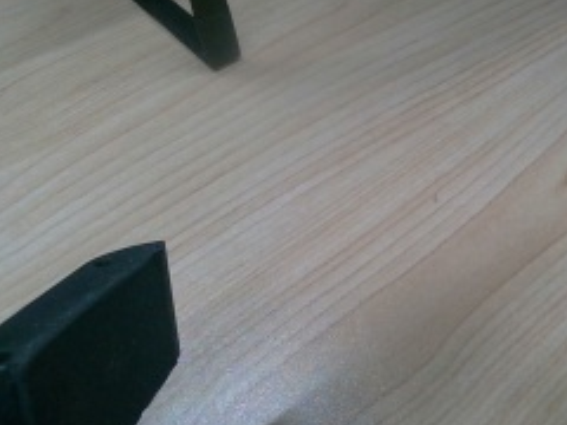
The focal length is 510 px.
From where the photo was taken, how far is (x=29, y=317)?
74 mm

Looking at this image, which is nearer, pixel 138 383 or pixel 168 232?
pixel 138 383

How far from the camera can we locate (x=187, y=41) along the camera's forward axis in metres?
0.27

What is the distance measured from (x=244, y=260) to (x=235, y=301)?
0.02m

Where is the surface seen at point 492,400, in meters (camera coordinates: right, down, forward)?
(0.062, 0.056, 0.143)

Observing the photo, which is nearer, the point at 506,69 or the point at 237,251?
the point at 237,251

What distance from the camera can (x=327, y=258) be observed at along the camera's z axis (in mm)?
186

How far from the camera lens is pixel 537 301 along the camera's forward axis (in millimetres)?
160

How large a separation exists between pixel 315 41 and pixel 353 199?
4.53 inches

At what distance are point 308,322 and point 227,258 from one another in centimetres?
4.1

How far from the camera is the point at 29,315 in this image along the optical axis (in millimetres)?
74

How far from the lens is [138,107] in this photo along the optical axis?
26.1 centimetres

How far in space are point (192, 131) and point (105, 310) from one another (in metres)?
0.17

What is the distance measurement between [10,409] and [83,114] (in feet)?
0.72

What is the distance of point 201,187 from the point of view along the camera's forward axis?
21.9 cm

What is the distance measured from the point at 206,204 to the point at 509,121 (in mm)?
135

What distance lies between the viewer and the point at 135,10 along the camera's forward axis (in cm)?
32.4

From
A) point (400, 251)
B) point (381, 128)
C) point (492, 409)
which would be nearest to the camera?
point (492, 409)

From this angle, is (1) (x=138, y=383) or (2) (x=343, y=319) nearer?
(1) (x=138, y=383)

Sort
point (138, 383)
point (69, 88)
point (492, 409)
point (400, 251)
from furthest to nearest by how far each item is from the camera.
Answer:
point (69, 88)
point (400, 251)
point (492, 409)
point (138, 383)

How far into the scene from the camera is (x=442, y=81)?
0.24m

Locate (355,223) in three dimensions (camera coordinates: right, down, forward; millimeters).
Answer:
(28, 4, 194)

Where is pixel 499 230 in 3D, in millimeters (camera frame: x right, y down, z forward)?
(80, 6, 180)
